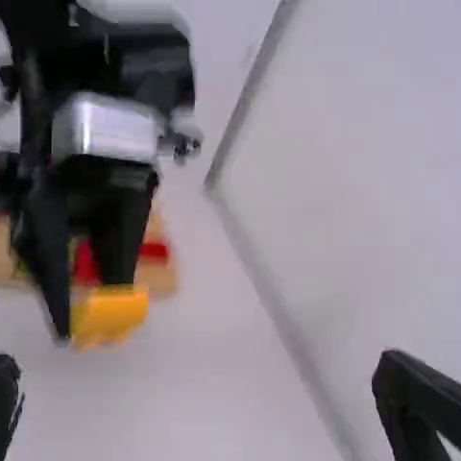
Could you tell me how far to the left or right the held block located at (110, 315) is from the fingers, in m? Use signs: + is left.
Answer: 0.041
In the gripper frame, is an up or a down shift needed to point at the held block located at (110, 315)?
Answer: down
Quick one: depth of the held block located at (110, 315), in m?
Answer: 0.178
